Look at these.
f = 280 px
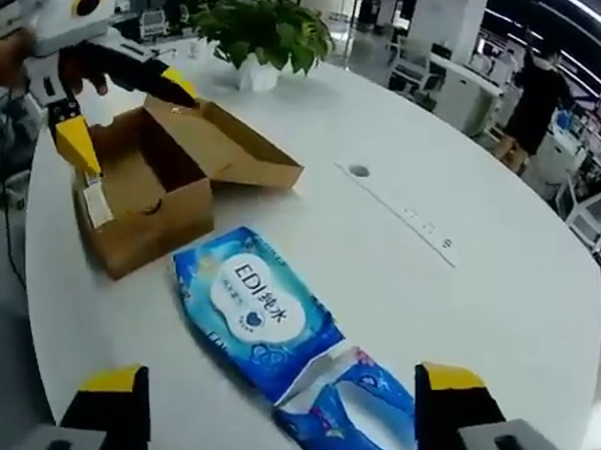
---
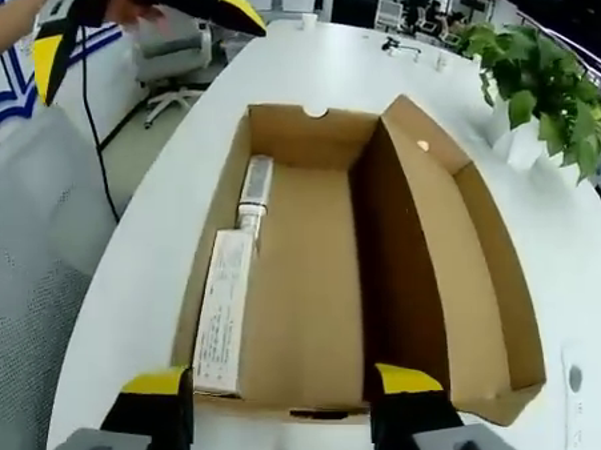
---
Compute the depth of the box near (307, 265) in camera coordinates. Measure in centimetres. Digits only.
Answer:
26.5
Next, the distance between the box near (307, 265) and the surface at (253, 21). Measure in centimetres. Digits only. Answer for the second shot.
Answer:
21.7
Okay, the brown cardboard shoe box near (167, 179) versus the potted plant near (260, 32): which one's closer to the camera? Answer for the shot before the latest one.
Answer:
brown cardboard shoe box
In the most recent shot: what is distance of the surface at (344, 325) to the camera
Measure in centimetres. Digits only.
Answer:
22.8
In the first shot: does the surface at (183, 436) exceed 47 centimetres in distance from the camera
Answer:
no
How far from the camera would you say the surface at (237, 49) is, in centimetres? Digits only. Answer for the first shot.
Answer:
56.7
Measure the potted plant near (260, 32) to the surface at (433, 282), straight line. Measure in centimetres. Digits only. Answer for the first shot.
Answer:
66.8
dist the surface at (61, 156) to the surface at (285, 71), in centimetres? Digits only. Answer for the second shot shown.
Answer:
53.6
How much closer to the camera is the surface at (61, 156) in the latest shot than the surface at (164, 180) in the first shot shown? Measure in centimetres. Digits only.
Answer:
20.9
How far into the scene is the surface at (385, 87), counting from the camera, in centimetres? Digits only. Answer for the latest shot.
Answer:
60.5
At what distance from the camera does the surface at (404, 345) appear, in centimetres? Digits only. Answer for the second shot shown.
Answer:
17.9
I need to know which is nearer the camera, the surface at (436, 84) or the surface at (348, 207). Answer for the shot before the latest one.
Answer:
surface at (348, 207)
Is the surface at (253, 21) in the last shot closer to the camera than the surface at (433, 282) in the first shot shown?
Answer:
yes
